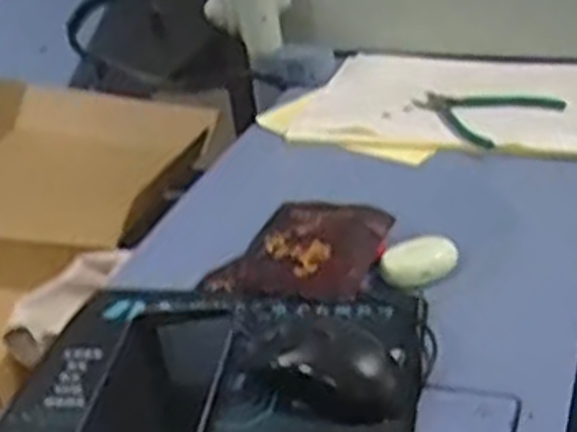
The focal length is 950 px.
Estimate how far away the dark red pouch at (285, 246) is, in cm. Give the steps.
Endpoints: (198, 288), (394, 218)
True size ≈ 16.5 cm
Size in the image = sqrt((394 - 198)^2 + (288 - 218)^2) = 208 px
Depth = focal length * true size / size in the image = 950 * 16.5 / 208 = 75.4 cm
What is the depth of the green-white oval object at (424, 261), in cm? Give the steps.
Endpoints: (380, 274), (458, 250)
True size ≈ 6.5 cm
Size in the image = sqrt((458 - 380)^2 + (274 - 250)^2) = 82 px
Depth = focal length * true size / size in the image = 950 * 6.5 / 82 = 75.3 cm
